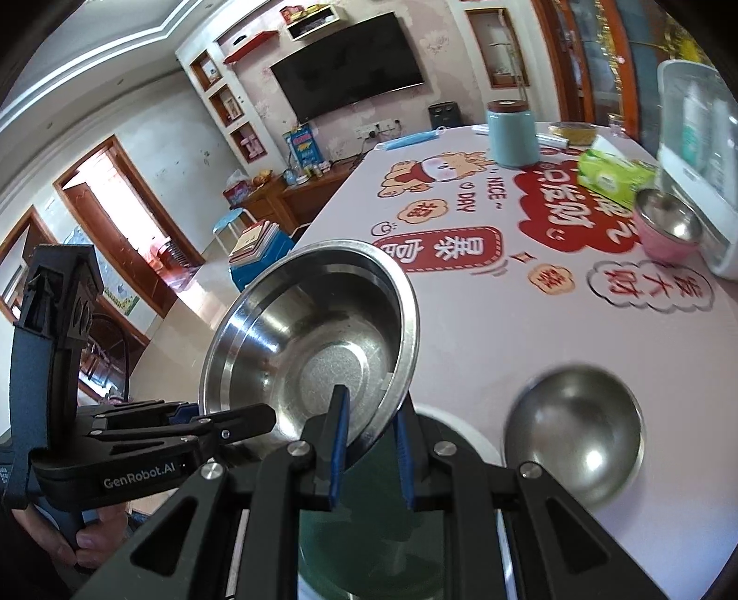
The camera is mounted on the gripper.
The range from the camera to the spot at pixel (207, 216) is 3.16 m.
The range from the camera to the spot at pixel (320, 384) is 0.18 m.
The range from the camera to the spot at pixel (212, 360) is 0.17 m.
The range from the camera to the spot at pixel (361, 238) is 0.50 m.
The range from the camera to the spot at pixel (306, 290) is 0.20 m.
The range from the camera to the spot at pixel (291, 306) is 0.20 m.
